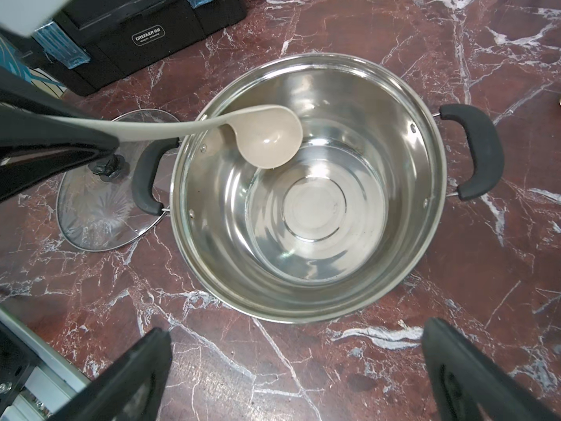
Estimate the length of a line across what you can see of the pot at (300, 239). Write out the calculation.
Actual size ≈ 25.3 cm
Edges: (209, 290), (408, 86)
Apparent size = √((408 − 209)² + (290 − 86)²) = 285 px
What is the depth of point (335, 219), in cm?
34.3
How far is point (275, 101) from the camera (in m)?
0.333
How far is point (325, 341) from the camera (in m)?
0.292
